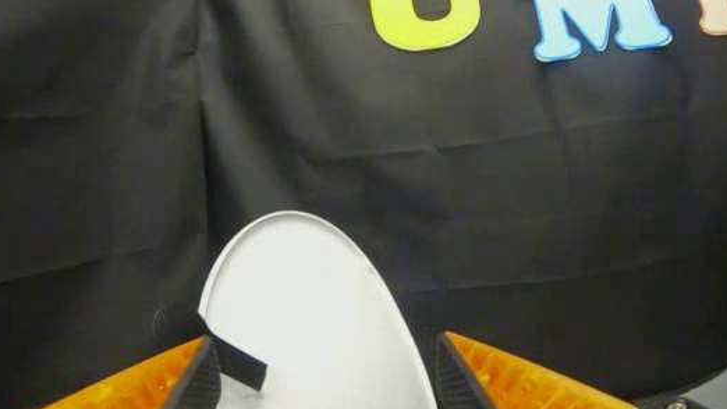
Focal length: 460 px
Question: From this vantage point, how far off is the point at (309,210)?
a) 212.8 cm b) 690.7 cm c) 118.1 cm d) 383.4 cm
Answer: c)

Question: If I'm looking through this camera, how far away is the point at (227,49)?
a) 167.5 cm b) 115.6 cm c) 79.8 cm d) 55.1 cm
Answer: b)

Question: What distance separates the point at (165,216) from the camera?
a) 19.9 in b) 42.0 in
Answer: b)

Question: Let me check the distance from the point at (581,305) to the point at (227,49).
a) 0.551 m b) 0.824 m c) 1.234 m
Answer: c)

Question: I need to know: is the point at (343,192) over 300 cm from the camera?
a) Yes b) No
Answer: b)

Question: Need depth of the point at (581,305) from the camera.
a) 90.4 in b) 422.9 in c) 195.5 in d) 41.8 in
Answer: d)

